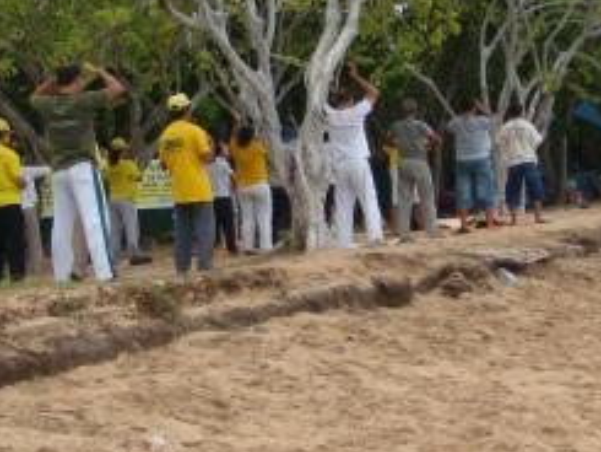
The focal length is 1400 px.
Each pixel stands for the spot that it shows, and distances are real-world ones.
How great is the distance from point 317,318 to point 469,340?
3.48 feet

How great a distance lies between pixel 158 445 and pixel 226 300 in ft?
9.85

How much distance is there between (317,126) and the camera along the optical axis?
45.2 ft

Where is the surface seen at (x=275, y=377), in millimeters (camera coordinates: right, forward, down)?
(-141, 8054, 861)

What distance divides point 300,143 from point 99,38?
464cm

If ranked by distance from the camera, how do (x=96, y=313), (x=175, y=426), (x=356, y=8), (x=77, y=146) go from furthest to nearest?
(x=356, y=8), (x=77, y=146), (x=96, y=313), (x=175, y=426)

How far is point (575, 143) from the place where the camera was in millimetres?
40591

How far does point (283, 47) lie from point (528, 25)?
5.87m

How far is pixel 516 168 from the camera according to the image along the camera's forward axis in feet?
56.9

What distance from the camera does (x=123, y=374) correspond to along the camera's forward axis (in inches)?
305

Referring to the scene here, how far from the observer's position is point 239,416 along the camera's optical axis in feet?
23.8

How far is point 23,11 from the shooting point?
18.6m

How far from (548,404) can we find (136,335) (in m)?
2.44

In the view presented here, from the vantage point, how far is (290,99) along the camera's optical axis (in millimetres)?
28257

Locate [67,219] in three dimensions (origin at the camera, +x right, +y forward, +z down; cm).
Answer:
(-177, 1060, -5)

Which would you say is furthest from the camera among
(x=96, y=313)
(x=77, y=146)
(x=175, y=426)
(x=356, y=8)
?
(x=356, y=8)

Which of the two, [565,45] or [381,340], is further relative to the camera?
[565,45]

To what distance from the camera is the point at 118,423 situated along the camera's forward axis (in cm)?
686

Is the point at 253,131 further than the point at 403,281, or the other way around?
the point at 253,131

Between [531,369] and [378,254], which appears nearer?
[531,369]

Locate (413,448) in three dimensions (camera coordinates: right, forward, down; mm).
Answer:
(559, 7032, 1101)

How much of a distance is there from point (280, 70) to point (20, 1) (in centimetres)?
455

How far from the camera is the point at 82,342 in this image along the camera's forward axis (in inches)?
314
